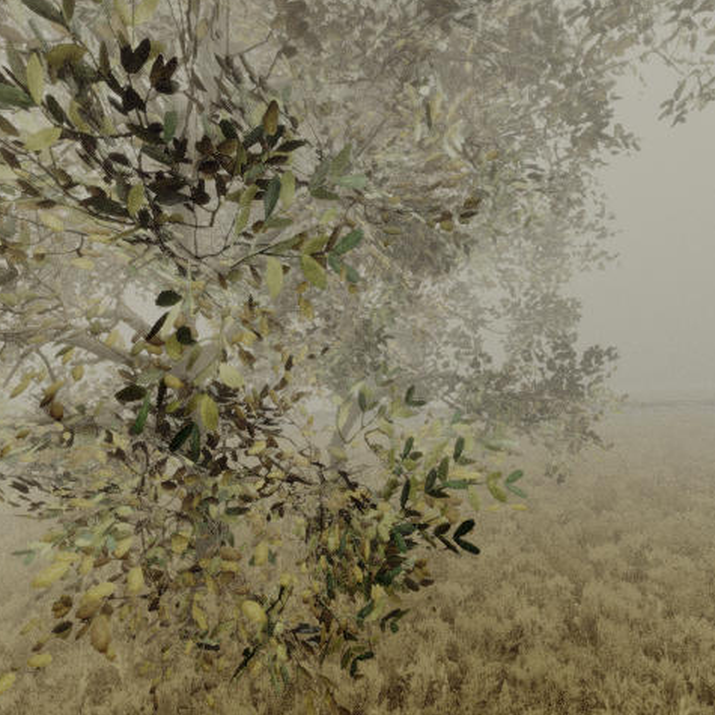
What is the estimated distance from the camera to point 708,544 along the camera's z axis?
929cm

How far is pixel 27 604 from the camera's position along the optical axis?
313 inches

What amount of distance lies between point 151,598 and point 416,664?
334 centimetres

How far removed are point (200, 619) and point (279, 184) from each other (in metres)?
2.85

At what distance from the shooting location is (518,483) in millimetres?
13083

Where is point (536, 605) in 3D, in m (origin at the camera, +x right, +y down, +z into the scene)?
(2.47, 3.38, 6.80)

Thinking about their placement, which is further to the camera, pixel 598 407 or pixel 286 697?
pixel 598 407

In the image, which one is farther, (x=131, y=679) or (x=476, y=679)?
(x=131, y=679)

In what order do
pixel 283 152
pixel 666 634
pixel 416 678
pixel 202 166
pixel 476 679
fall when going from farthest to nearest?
pixel 666 634 > pixel 416 678 > pixel 476 679 > pixel 202 166 > pixel 283 152

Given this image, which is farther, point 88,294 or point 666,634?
point 88,294

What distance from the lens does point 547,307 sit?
41.0 ft

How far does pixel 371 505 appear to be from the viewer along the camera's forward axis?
329cm

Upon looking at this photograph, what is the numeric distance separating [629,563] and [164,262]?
906 centimetres

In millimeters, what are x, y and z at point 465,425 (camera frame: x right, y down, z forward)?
(763, 462, 3407)

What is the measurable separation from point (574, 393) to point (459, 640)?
20.8ft

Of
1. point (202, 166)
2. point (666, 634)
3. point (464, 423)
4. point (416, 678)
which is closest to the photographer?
point (202, 166)

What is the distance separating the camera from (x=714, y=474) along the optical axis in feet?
41.3

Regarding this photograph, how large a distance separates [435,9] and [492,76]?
8.52 feet

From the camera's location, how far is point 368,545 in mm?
2940

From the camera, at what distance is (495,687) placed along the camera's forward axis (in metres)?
5.74

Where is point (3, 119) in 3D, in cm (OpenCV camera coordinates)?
(-157, -106, 210)

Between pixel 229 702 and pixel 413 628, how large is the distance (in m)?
2.74

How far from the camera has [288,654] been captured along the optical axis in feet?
14.3
